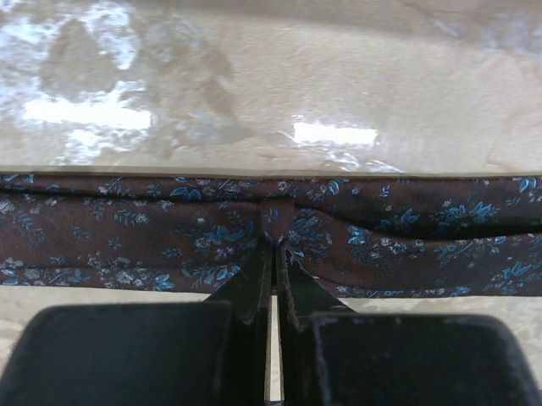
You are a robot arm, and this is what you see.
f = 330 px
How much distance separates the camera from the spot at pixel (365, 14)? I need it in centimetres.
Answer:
Approximately 11.4 cm.
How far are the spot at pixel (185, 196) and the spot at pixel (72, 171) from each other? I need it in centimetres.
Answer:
4.4 cm or so.
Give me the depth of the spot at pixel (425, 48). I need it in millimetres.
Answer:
Maybe 121 mm.
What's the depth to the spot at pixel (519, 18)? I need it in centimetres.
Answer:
The spot at pixel (519, 18) sits about 11.9 cm away.
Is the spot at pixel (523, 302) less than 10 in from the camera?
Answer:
yes
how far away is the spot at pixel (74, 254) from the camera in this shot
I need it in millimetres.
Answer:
Around 145 mm.
